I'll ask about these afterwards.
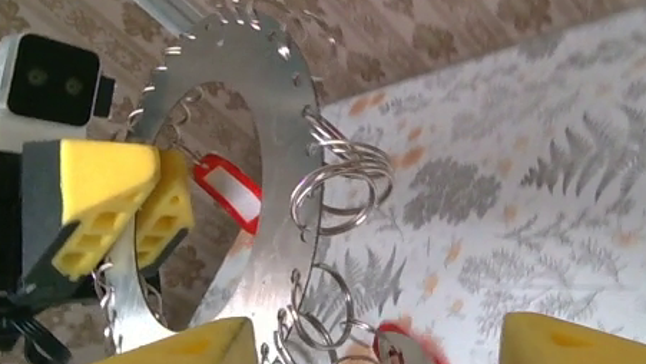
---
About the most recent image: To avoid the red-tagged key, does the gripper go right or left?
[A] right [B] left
A
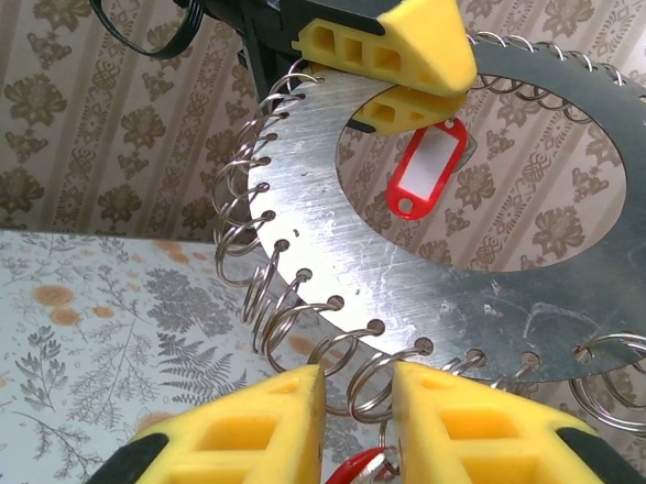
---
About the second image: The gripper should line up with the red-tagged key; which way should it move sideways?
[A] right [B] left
A
